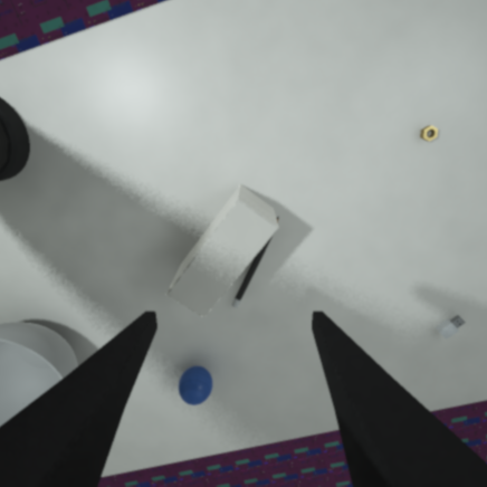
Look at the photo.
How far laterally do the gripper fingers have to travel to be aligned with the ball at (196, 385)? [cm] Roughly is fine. 5 left
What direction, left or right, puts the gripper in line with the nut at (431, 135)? right
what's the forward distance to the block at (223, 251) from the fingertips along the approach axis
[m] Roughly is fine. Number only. 0.10
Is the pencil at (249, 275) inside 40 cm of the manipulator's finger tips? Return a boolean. true
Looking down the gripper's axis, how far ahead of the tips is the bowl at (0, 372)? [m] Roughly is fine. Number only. 0.15
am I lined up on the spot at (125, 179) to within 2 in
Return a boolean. false
